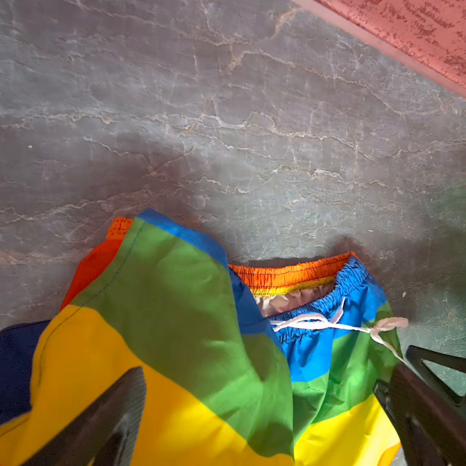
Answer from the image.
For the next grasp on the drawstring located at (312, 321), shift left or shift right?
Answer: right
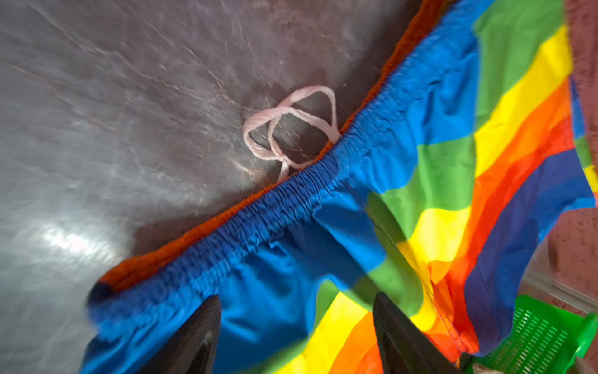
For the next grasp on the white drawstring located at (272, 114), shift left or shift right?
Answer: left
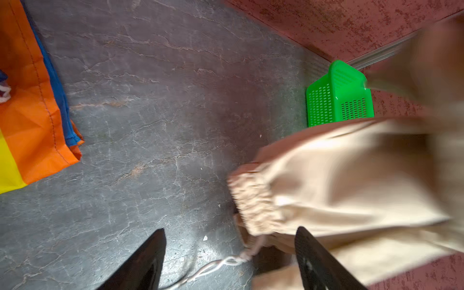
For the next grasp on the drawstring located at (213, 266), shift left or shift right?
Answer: left
